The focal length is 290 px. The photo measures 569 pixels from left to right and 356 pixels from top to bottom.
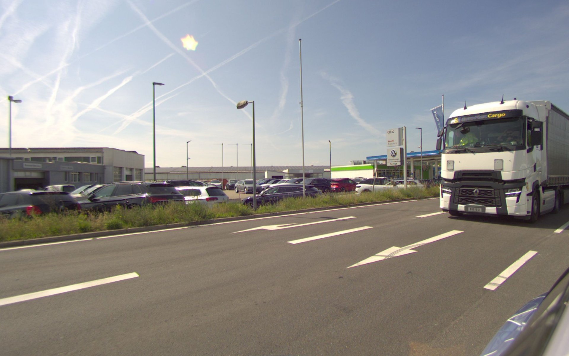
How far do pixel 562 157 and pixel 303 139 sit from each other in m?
10.2

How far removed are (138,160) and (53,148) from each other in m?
14.0

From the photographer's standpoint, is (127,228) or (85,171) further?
(85,171)

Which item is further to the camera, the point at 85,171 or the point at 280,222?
the point at 85,171

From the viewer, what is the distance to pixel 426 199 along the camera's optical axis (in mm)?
16978

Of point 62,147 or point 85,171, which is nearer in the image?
point 85,171

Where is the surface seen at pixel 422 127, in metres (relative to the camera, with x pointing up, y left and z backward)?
(6.28, -19.70, -40.76)

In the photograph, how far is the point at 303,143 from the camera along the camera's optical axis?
14.1m

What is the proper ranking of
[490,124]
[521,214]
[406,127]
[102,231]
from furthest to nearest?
1. [406,127]
2. [490,124]
3. [521,214]
4. [102,231]

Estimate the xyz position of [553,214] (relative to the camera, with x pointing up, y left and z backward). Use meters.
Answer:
(-1.44, -10.14, -10.94)

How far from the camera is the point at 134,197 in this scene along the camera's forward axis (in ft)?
30.8

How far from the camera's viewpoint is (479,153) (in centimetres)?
937

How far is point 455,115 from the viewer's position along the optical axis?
10.1m

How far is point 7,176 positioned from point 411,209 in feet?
120

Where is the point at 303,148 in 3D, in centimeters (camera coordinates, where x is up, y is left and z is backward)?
(123, -109, -1414)

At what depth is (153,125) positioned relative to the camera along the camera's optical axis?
19.5 meters

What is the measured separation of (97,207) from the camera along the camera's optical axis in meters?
7.97

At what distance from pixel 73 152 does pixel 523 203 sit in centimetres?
5609

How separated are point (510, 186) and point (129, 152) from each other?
6217 centimetres

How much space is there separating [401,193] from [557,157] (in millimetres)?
7287

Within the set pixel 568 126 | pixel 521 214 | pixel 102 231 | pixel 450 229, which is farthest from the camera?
pixel 568 126

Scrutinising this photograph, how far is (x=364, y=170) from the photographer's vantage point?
200 ft

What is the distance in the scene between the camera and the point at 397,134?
20656 millimetres
